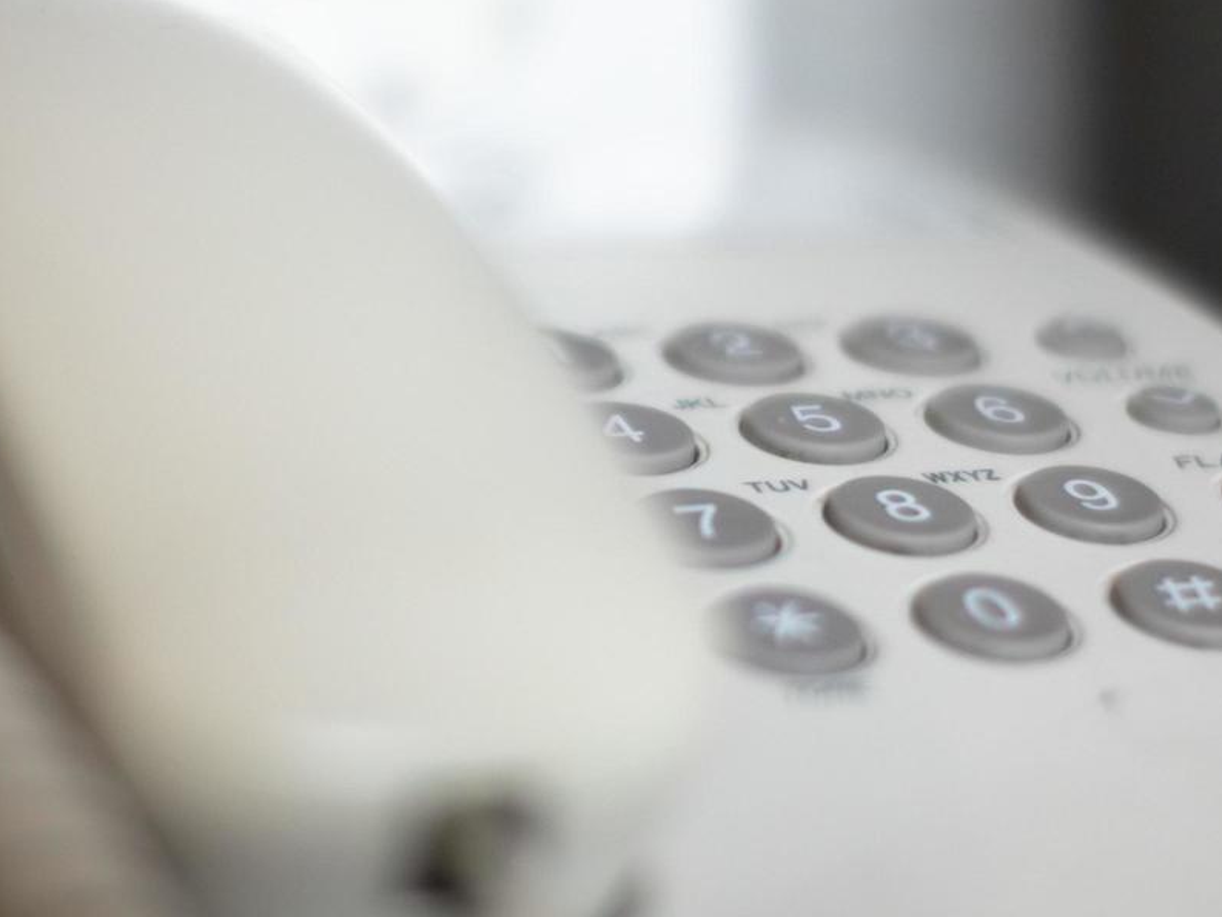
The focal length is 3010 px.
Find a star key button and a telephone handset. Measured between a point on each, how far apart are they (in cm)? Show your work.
Star key button: at (789, 632), depth: about 24.8 cm
Telephone handset: at (214, 426), depth: about 22.2 cm
Offset in the image plane: about 4.8 cm
Depth offset = 24.8 - 22.2 = 2.6 cm
Distance = sqrt(offset in the image plane^2 + depth offset^2) = sqrt(4.8^2 + 2.6^2) = 5.5 cm
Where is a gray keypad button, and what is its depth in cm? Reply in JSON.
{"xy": [1191, 603], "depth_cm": 25.8}
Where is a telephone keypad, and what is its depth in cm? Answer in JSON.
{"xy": [942, 509], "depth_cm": 27.1}
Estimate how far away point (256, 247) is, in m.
0.241
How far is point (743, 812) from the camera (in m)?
0.226
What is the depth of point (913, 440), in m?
0.288
